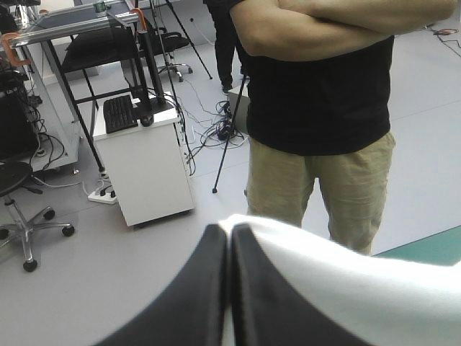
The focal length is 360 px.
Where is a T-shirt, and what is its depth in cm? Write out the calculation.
Pixel: (322, 107)
Endpoints: (249, 111), (390, 92)
Apparent size = √((390 − 249)² + (111 − 92)²) = 142 px
Real size ≈ 33.8 cm
Depth = focal length × real size ÷ apparent size = 360 × 33.8 ÷ 142 = 85.7 cm
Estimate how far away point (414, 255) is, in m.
0.574
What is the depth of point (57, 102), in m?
2.735
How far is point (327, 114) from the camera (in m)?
0.813
